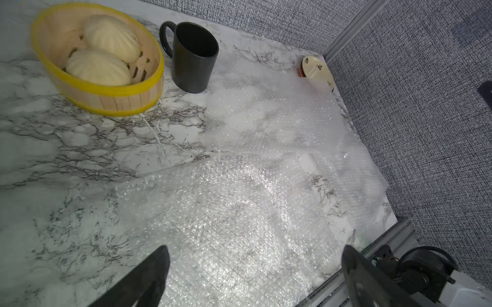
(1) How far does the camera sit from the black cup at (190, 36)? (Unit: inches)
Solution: 13.8 inches
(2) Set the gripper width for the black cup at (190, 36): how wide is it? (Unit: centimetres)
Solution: 9.5 centimetres
